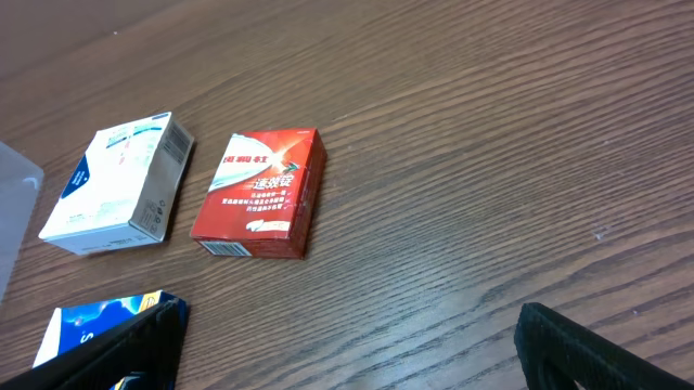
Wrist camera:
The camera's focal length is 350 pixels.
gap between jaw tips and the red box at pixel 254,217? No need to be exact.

It measures 5 inches.

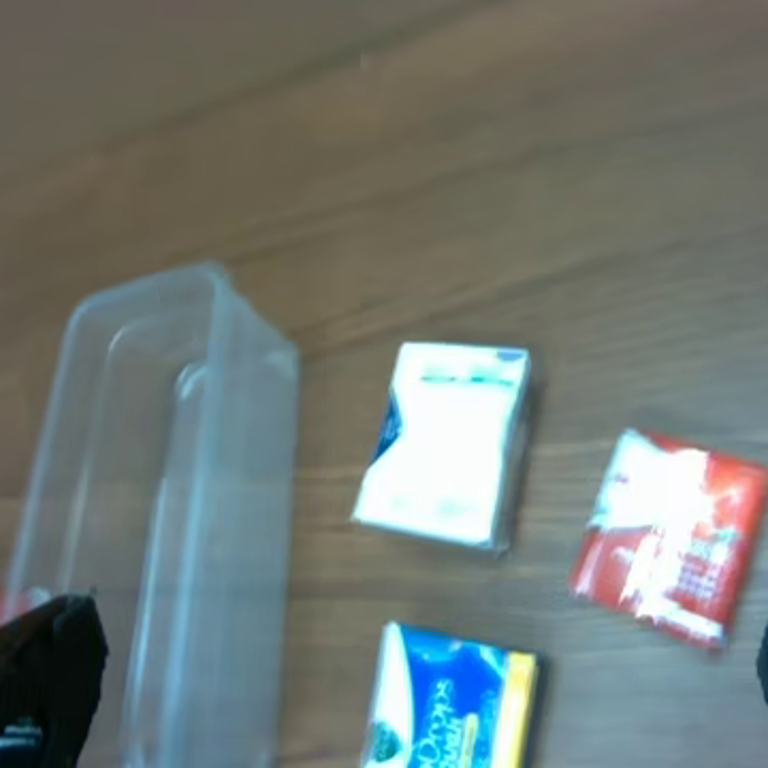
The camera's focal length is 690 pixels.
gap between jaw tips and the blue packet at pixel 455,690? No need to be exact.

It measures 11 inches.

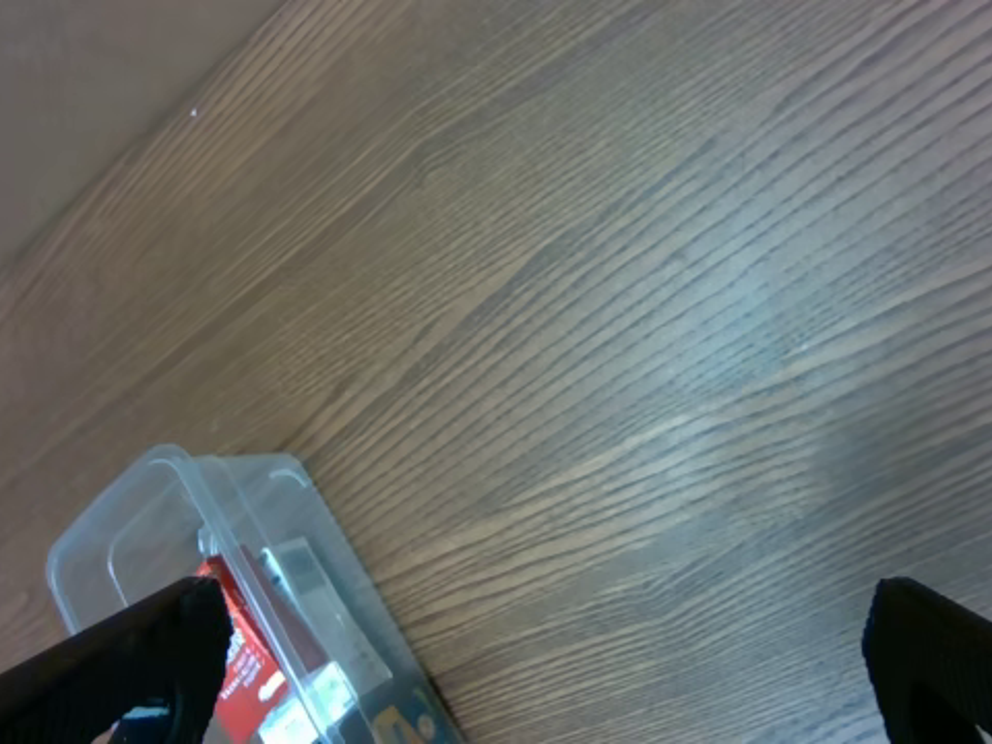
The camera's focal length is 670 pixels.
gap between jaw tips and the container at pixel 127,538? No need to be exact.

It measures 18 inches.

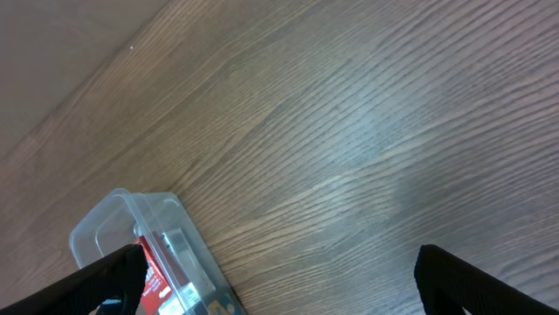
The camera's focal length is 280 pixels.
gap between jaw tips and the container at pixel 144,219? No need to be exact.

It measures 13 inches.

